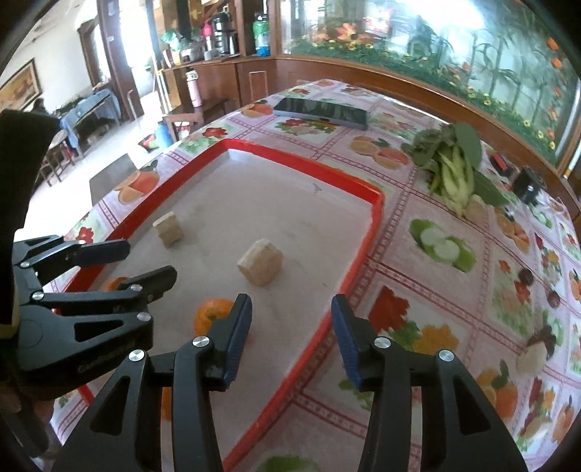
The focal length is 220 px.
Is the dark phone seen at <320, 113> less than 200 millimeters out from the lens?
Nope.

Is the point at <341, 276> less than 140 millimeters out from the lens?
Nope.

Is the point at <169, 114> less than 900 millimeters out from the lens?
Nope.

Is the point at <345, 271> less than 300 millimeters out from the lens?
Yep.

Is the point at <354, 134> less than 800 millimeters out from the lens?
Yep.

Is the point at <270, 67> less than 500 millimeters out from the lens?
Nope.

